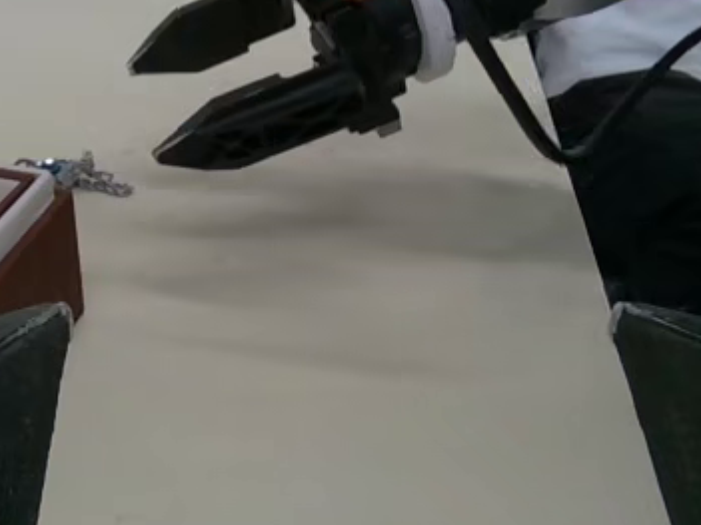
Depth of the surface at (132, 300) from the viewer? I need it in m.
0.284 m
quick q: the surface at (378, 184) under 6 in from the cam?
No
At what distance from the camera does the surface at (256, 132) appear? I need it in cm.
29.0 cm
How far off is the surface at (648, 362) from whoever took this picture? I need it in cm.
9.8 cm
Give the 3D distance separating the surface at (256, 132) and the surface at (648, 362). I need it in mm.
213 mm
